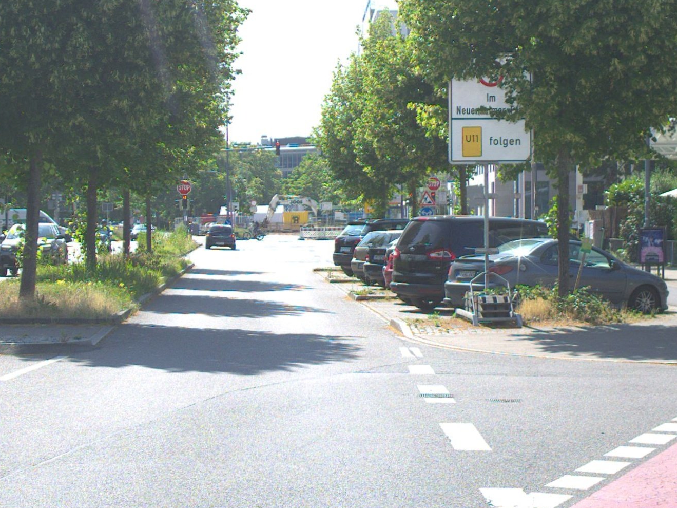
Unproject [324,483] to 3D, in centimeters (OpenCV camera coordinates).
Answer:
(-8, 130, 1008)

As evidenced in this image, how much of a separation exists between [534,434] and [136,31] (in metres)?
13.3

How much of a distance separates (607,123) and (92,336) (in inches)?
349

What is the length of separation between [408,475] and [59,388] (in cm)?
566

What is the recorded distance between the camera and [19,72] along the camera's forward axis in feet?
81.6

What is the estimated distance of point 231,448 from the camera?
453 inches

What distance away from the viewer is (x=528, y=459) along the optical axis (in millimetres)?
11280

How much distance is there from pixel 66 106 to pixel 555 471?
1549 cm

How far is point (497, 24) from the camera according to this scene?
25411 millimetres

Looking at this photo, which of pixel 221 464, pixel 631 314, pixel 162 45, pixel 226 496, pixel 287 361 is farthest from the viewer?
pixel 631 314

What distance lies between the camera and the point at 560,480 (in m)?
10.6

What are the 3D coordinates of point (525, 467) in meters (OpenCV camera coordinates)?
(1.16, 1.31, 10.98)

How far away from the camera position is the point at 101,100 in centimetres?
2489

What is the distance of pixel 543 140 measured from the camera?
25890mm

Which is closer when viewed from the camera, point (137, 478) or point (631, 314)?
point (137, 478)

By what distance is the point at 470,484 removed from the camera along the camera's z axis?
33.6ft

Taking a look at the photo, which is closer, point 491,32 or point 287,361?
point 287,361

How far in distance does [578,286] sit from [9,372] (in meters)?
11.4

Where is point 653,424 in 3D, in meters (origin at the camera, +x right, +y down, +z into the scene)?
(2.34, 1.26, 13.18)

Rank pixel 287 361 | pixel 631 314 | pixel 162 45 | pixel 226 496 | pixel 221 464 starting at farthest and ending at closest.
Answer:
pixel 631 314, pixel 162 45, pixel 287 361, pixel 221 464, pixel 226 496

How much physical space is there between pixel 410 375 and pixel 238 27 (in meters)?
9.76

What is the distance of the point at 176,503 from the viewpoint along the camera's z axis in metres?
9.33

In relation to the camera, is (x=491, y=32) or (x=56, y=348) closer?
(x=56, y=348)
